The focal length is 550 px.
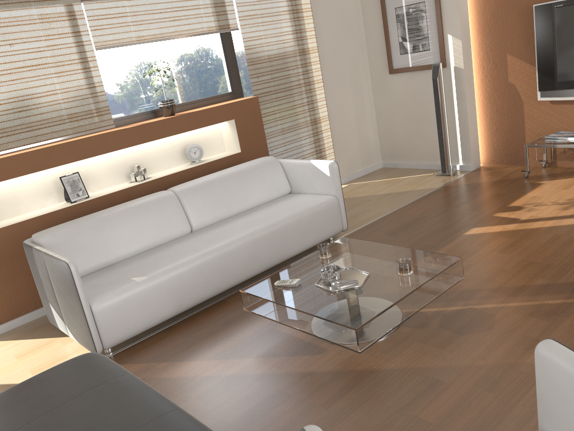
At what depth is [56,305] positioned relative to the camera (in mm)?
3526

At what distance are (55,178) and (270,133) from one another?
2112 millimetres

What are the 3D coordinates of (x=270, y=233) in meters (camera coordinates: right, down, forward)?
(-0.12, 0.13, 3.98)

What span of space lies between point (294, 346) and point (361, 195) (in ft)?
9.66

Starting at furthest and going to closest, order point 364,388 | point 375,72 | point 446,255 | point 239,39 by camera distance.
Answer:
point 375,72 → point 239,39 → point 446,255 → point 364,388

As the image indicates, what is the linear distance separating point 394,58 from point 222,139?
7.35ft

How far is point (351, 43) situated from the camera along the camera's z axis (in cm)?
621

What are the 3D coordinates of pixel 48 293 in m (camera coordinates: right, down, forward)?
(-1.55, 0.51, 3.56)

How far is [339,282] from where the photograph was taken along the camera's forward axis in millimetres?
2978

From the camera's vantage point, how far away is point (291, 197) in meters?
4.70

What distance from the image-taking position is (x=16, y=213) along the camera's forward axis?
13.8 feet

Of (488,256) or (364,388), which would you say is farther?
(488,256)

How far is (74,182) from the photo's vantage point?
170 inches

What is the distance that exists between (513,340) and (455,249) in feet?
4.18

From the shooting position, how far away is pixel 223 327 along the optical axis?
3.41 metres

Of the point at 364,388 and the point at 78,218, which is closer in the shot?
the point at 364,388

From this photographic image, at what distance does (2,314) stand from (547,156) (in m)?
4.87

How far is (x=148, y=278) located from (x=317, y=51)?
3463 millimetres

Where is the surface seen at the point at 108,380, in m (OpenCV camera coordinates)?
(-0.77, 0.71, 2.37)

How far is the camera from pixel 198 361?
307 cm

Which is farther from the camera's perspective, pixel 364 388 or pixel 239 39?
pixel 239 39

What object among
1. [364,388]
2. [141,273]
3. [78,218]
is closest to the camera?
[364,388]

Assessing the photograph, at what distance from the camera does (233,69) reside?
17.9 ft
